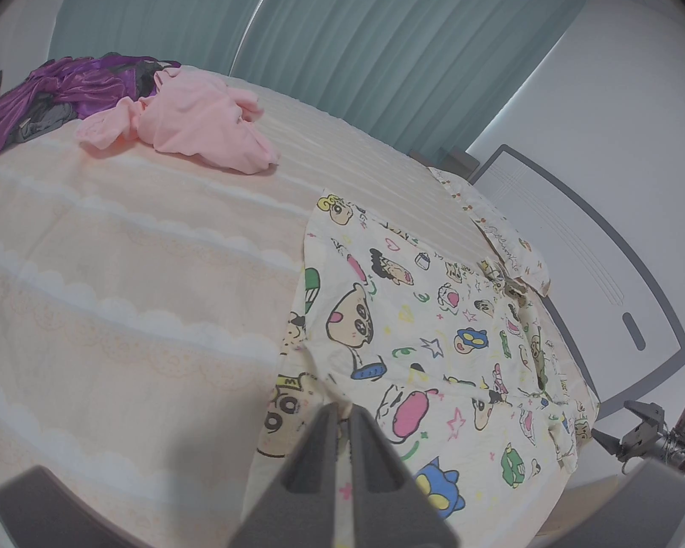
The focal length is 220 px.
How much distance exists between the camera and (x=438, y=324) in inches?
8.38

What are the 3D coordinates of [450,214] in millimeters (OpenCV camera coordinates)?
(347, -197, 661)

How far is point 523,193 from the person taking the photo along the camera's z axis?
96.1 cm

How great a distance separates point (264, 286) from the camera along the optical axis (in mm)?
149

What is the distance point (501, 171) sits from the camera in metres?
1.11

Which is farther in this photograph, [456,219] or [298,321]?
[456,219]

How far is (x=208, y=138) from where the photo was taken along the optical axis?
19.7 cm

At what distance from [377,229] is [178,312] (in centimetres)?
23.8

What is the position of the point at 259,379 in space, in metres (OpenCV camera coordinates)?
(-0.045, 0.057, 0.106)

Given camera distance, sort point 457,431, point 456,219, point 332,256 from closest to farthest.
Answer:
point 457,431 → point 332,256 → point 456,219

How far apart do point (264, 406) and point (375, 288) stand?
140 millimetres

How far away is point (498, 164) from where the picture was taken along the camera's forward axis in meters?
1.14

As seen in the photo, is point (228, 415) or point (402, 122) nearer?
point (228, 415)

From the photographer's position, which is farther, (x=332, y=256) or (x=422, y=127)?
(x=422, y=127)

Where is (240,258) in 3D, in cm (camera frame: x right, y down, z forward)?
(-7.6, -1.2, 15.5)

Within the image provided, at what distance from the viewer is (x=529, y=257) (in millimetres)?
631

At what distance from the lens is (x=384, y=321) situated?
0.18 meters

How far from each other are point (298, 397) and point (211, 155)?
251mm

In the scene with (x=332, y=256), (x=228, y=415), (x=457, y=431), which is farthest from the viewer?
(x=332, y=256)

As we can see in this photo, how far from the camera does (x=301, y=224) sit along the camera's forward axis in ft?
0.71

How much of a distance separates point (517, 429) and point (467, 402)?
0.11 metres

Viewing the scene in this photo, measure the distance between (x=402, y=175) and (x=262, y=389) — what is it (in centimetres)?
73.1

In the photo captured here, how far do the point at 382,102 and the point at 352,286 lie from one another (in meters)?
1.53
